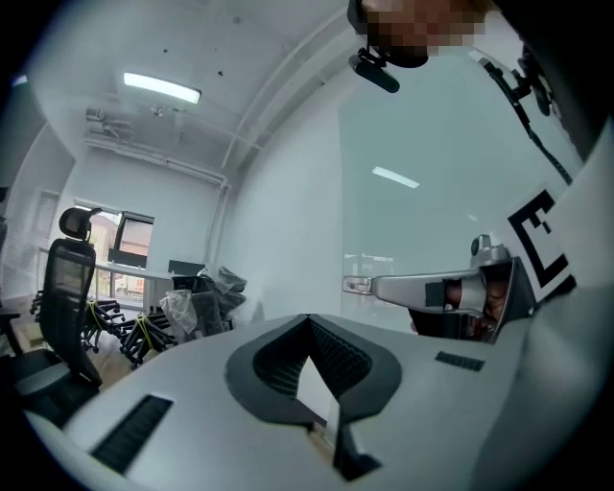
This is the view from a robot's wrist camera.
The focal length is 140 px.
[request] How far is the surface at [244, 127] beyond the surface at [292, 307] as seen from the camera?
[reply] I'd say 3.8 ft.
[request] Which has the lower depth value, the surface at [247, 265] or the surface at [183, 228]?
[reply] It looks like the surface at [247, 265] is nearer.
[request] Taking the surface at [269, 219] as the closer one, how much farther is the surface at [268, 181]?
[reply] Just about 0.9 ft.
[request] What's the depth to the surface at [275, 279]?
[reply] Somewhere near 4.1 ft.
